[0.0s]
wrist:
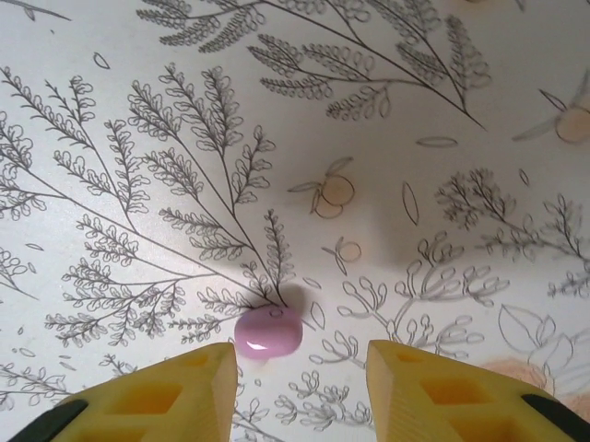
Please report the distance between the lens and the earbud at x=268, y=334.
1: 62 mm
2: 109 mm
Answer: 2
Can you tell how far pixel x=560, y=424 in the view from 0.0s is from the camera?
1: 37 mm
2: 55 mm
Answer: 2
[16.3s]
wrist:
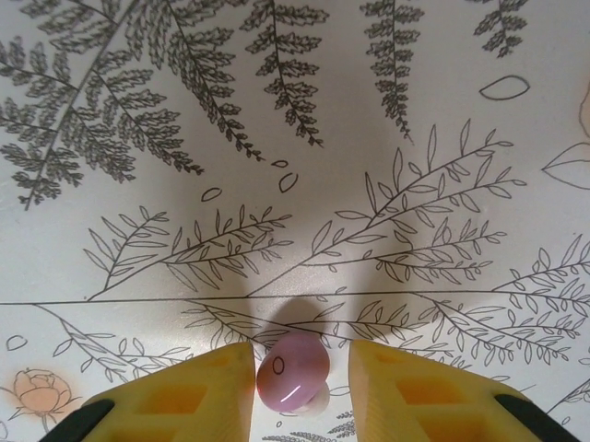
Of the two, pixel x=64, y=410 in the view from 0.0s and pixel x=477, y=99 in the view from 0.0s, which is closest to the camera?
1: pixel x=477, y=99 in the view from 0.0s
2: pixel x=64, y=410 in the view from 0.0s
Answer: 2
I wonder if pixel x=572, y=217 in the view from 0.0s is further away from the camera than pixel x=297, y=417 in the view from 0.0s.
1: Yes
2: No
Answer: 2
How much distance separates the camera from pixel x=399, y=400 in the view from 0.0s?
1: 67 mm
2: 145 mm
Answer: 1
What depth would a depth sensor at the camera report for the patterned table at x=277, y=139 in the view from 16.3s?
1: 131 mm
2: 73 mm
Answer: 2
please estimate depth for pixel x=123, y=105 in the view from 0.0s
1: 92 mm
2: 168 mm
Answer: 1
